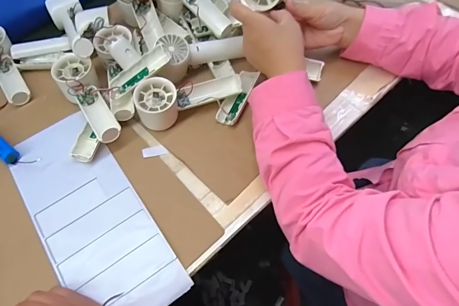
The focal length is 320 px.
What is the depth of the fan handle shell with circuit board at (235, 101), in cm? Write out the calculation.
Opposite edges: (250, 71), (223, 124)
Real span ~ 8.6 cm
Apparent span = sqrt((250 - 223)**2 + (124 - 71)**2) = 59 px
Depth = focal length * real span / apparent span = 320 * 8.6 / 59 = 46.6 cm
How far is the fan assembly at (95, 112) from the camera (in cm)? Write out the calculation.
Opposite edges: (65, 54), (109, 142)
Real span ~ 14.2 cm
Apparent span = sqrt((109 - 65)**2 + (142 - 54)**2) = 98 px
Depth = focal length * real span / apparent span = 320 * 14.2 / 98 = 46.4 cm
